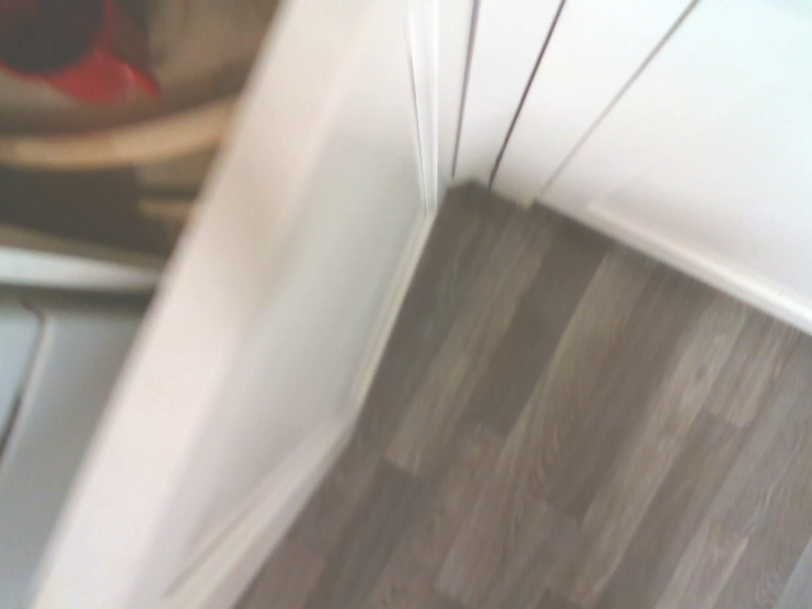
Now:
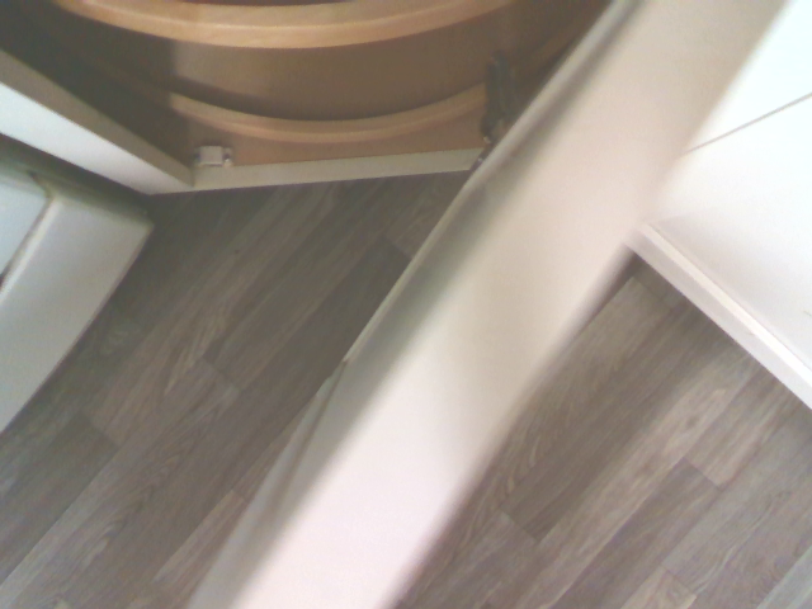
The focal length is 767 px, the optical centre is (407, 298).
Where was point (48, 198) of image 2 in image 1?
[41, 320]
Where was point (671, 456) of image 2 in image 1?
[689, 410]
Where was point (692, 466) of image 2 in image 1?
[711, 415]
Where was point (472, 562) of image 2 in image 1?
[524, 554]
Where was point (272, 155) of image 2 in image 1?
hidden
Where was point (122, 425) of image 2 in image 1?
hidden
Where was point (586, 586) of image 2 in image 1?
[639, 553]
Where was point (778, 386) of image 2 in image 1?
[775, 319]
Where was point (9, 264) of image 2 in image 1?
[24, 385]
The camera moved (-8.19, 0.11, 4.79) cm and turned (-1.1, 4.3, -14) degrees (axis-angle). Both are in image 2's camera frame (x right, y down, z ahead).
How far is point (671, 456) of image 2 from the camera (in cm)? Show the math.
Same point in image 1: (689, 410)
Lens distortion: small
Corrected for the turn = (689, 410) rotated by (1.1, -4.3, 14) degrees = (593, 449)
Parallax in x = 593 - 671 = -78 px
Pixels from centre = 593 - 407 = 186 px
Depth = (focal length * move right - pixels from centre * move ahead) / parallax = (767 * (-8.19) - 186 * 4.79) / (-78) = (-6281.73 - 890.94) / (-78) = -7172.67 / (-78) = 92.0 cm
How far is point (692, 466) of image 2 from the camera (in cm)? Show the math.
Same point in image 1: (711, 415)
Lens distortion: small
Corrected for the turn = (711, 415) rotated by (1.1, -4.3, 14) degrees = (612, 459)
Parallax in x = 612 - 692 = -80 px
Pixels from centre = 612 - 407 = 205 px
Depth = (focal length * move right - pixels from centre * move ahead) / parallax = (767 * (-8.19) - 205 * 4.79) / (-80) = (-6281.73 - 981.95) / (-80) = -7263.68 / (-80) = 90.8 cm
